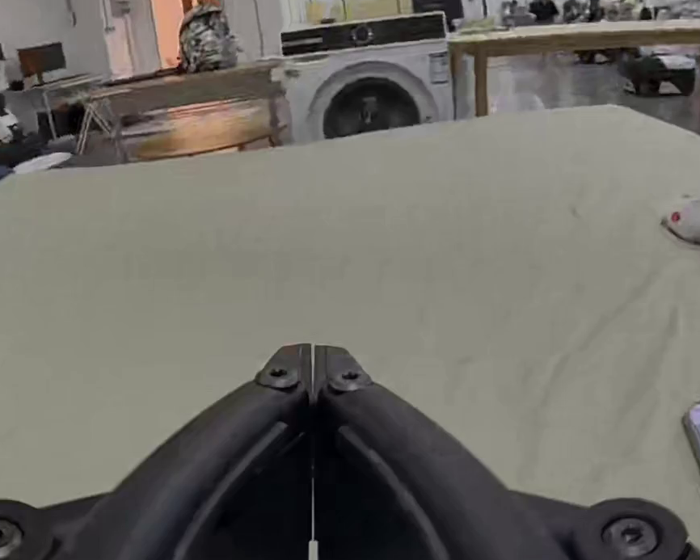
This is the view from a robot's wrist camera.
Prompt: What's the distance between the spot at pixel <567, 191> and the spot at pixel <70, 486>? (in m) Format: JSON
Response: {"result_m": 0.68}

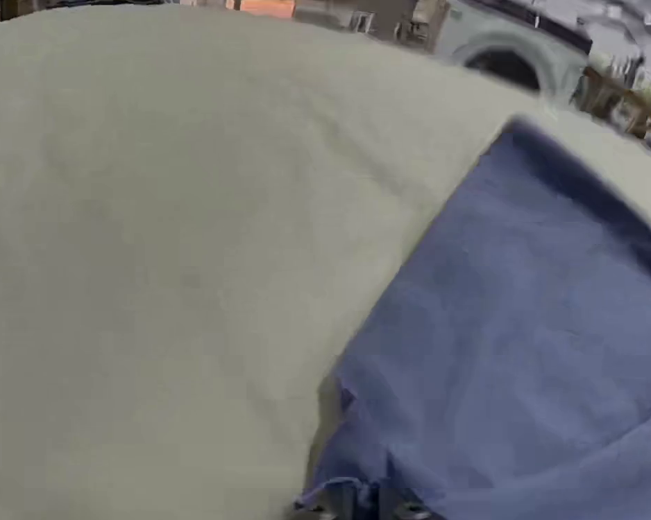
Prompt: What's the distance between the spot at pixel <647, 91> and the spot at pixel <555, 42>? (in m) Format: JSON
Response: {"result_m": 5.83}

